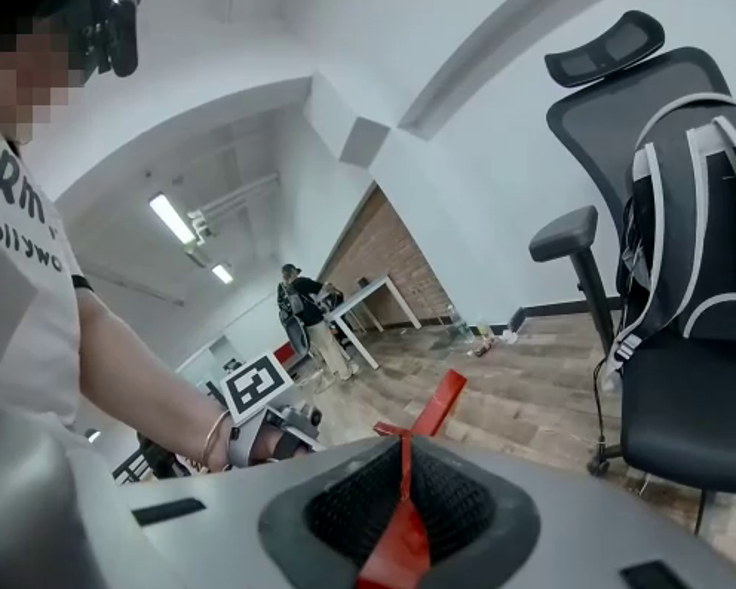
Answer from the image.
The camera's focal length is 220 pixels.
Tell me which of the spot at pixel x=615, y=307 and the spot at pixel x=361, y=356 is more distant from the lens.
My answer is the spot at pixel x=361, y=356.
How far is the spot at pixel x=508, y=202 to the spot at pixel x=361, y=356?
My estimate is 264.0cm.
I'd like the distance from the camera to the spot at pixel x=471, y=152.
That's 108.1cm.
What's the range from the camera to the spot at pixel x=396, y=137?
Looks like 122.6cm.
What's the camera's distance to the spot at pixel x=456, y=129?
Depth: 107.3cm.
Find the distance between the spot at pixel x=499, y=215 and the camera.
Somewhere near 114.7cm.
